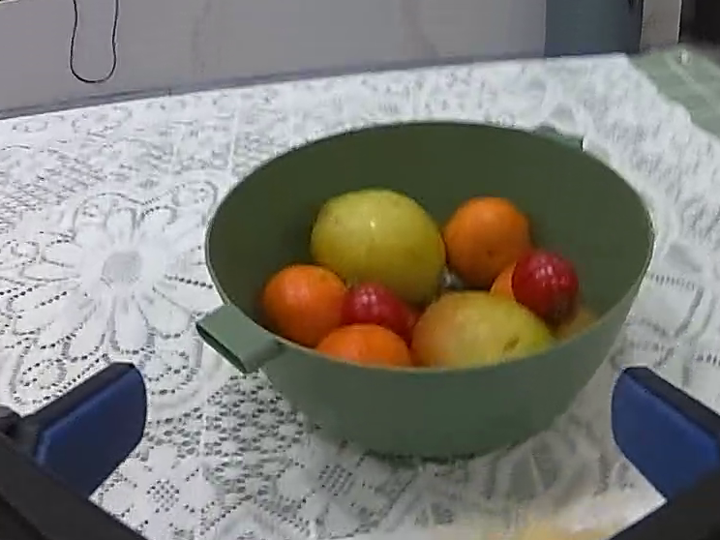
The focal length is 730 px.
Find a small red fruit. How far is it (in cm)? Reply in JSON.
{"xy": [545, 283], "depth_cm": 31.3}
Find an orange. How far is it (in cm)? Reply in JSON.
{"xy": [303, 296], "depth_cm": 33.0}
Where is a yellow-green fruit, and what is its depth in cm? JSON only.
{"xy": [368, 234], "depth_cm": 35.6}
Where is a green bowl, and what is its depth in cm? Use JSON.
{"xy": [583, 208], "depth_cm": 36.1}
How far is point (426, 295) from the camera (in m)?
0.37
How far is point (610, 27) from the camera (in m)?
1.67
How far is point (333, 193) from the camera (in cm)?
39.5
